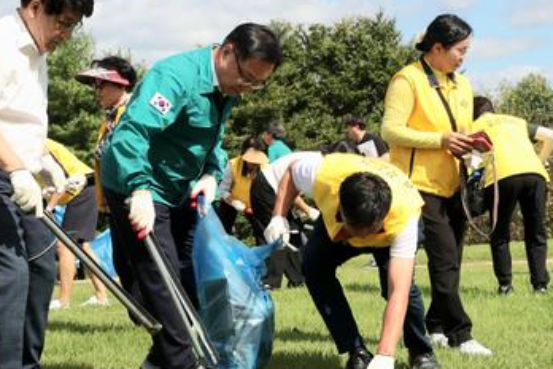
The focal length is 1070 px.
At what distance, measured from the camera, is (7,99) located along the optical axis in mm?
4352

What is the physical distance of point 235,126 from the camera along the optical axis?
38737 mm

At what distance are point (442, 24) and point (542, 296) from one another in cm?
321

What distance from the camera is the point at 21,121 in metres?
4.48

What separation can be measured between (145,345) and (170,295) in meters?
1.79

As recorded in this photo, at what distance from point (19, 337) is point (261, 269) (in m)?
1.51

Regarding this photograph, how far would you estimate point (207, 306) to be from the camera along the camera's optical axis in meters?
5.32

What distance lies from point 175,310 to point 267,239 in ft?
2.27

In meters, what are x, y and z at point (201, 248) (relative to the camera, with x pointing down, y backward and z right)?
(0.32, -5.26, -0.37)

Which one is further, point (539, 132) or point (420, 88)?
point (539, 132)

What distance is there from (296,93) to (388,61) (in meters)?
3.60

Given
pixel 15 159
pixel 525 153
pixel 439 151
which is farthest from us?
pixel 525 153

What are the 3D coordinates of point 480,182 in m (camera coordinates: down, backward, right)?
(-0.02, -6.70, 1.27)

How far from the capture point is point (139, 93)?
15.4ft

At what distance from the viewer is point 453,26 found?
602cm

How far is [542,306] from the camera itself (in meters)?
7.87

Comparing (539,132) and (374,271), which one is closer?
(539,132)

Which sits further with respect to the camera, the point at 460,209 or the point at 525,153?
the point at 525,153

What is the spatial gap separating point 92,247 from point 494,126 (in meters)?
3.64

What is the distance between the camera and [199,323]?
499 cm

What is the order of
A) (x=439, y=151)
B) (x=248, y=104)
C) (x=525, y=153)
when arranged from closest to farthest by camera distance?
(x=439, y=151), (x=525, y=153), (x=248, y=104)

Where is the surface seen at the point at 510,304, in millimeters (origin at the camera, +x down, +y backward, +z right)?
(890, -8036, 1742)

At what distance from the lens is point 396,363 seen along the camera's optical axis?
5.66 m
